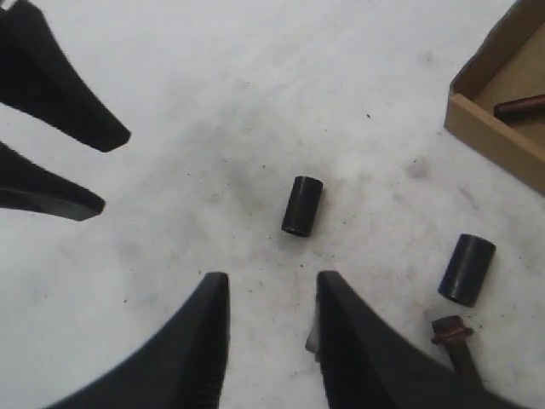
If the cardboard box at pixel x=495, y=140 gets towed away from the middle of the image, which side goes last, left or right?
Left.

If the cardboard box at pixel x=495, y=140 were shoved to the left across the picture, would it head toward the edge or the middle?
The middle.

